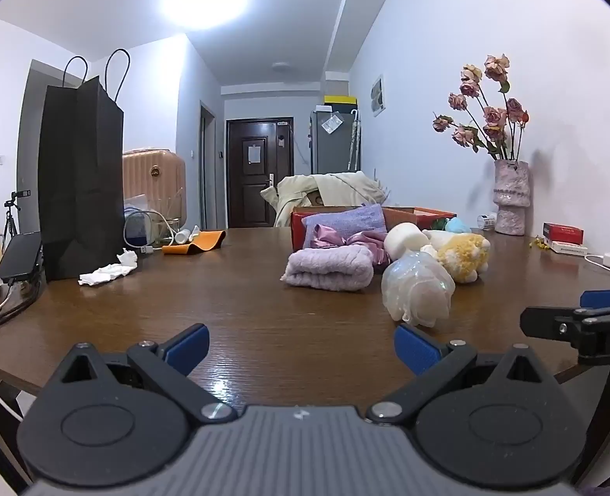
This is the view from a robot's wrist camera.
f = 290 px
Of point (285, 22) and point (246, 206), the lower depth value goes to point (285, 22).
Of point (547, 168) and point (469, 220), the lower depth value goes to point (547, 168).
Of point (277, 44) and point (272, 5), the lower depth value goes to point (272, 5).
